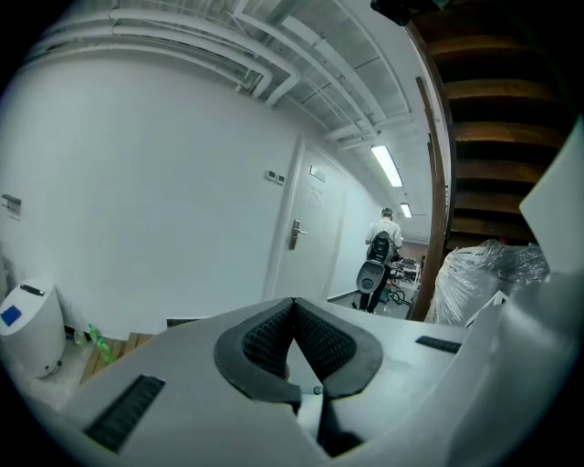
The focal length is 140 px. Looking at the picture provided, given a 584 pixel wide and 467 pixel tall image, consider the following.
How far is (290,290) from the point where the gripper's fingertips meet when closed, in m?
1.787

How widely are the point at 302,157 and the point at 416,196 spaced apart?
3.711 metres

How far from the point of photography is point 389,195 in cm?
368.1

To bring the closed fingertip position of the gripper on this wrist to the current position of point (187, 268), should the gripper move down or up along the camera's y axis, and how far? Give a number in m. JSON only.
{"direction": "down", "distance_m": 0.251}

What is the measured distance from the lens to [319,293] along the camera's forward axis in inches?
83.98

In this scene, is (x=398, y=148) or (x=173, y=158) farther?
(x=398, y=148)

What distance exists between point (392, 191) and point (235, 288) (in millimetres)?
4440

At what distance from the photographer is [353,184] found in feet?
7.973

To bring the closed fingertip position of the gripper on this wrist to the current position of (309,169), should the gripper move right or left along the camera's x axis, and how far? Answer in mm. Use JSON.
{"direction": "right", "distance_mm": 224}

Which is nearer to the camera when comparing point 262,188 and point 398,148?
point 262,188

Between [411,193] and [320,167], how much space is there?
3157 mm

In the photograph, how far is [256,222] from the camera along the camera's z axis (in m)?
1.359

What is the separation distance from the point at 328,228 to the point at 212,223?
1576mm

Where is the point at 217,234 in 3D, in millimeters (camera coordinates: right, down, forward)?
(-663, 16, 1137)

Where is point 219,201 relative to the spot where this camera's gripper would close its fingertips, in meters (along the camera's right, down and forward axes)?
(-0.649, -0.336, 1.007)

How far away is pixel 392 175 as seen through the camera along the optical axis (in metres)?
2.067

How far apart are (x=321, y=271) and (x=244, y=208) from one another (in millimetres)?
1490

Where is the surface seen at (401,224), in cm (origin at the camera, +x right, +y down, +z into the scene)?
(417.3, -31.4, 443.5)

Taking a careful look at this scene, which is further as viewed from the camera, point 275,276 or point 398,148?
point 398,148

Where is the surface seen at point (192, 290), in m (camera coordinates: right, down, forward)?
(-0.886, 0.515, 1.023)

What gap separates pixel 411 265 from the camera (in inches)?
187.78

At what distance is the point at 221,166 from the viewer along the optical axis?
108.2 cm

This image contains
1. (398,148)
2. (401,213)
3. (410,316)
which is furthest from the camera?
(401,213)

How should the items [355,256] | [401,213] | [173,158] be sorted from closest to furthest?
[173,158], [355,256], [401,213]

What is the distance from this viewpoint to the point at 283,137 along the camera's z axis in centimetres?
142.2

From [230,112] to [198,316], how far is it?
200.5cm

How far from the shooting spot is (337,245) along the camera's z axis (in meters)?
2.244
